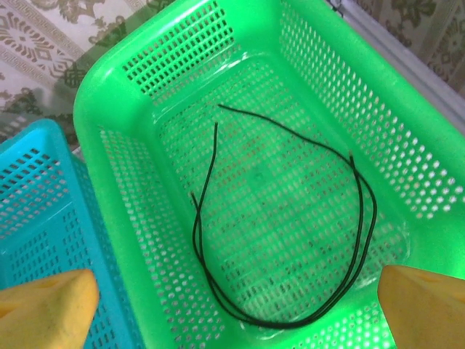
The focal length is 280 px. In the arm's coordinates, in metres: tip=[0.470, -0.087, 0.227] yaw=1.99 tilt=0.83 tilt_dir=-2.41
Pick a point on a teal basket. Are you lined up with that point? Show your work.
Teal basket: pixel (52, 228)
Going straight down, the gripper lands at: (302, 276)
Error right in the picture ~ -0.331 m
Error up in the picture ~ 0.064 m
Picture right, in the arm's axes = (cos(yaw), sin(yaw)) = (cos(1.99), sin(1.99)) = (-0.407, 0.913)
Picture up, in the arm's axes = (-sin(yaw), cos(yaw)) = (-0.913, -0.407)
Move = error right * picture right + error up * picture up = -0.331 * (-0.407, 0.913) + 0.064 * (-0.913, -0.407) = (0.076, -0.328) m
New position = tip + move = (0.470, -0.087) + (0.076, -0.328) = (0.546, -0.415) m
Distance to move = sqrt(0.076**2 + (-0.328)**2) = 0.337 m
Lined up (within 0.02 m)? 0.337 >= 0.02, so no
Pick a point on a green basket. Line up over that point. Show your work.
Green basket: pixel (283, 59)
Going straight down, the gripper lands at: (302, 276)
Error right in the picture ~ 0.002 m
Error up in the picture ~ 0.245 m
Picture right, in the arm's axes = (cos(yaw), sin(yaw)) = (cos(1.99), sin(1.99)) = (-0.407, 0.913)
Picture up, in the arm's axes = (-sin(yaw), cos(yaw)) = (-0.913, -0.407)
Move = error right * picture right + error up * picture up = 0.002 * (-0.407, 0.913) + 0.245 * (-0.913, -0.407) = (-0.224, -0.098) m
New position = tip + move = (0.470, -0.087) + (-0.224, -0.098) = (0.246, -0.185) m
Distance to move = sqrt((-0.224)**2 + (-0.098)**2) = 0.244 m
Lined up before the move (within 0.02 m)? 0.244 >= 0.02, so no
